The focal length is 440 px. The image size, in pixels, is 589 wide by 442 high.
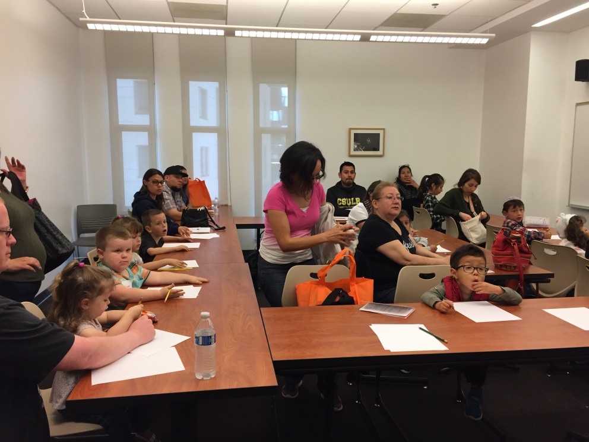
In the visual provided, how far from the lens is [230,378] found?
1.36m

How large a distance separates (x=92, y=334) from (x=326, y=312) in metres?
1.01

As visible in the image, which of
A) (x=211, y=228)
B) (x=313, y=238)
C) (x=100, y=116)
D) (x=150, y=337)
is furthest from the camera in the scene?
(x=100, y=116)

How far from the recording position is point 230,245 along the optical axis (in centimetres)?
376

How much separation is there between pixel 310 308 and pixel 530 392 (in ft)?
5.67

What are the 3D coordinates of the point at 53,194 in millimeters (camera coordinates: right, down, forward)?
(-2813, -309, 5156)

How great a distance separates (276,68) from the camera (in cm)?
667

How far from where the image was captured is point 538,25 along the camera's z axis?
5.85 m

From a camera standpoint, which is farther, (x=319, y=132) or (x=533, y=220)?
(x=319, y=132)

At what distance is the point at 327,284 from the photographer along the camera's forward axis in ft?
7.79

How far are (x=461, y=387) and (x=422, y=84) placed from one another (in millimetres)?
5577

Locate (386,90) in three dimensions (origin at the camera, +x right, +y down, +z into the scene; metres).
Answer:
(1.47, -2.10, 7.09)

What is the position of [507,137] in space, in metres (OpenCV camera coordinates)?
(3.27, -1.28, 6.79)

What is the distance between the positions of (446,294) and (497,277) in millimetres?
788

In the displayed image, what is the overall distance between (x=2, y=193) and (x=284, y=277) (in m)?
1.67

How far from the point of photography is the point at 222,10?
5.57m

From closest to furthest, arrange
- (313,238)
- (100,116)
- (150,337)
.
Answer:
(150,337)
(313,238)
(100,116)

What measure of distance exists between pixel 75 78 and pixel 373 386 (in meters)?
5.60

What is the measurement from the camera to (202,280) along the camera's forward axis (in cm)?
250

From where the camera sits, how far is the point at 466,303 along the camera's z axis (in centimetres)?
225

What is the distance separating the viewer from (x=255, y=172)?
683 cm

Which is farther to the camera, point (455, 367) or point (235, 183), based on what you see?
point (235, 183)

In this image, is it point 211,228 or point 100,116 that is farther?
point 100,116
